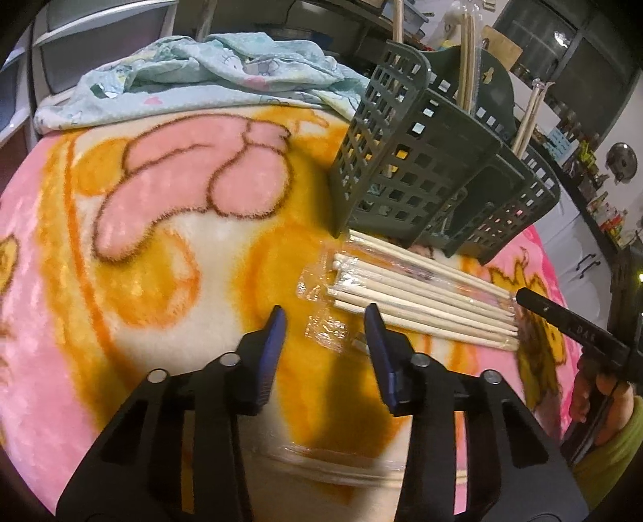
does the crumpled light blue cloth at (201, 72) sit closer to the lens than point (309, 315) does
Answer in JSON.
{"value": false}

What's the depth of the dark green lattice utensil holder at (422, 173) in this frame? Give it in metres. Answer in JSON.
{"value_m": 0.128}

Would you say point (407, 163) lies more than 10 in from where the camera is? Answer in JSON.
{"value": false}

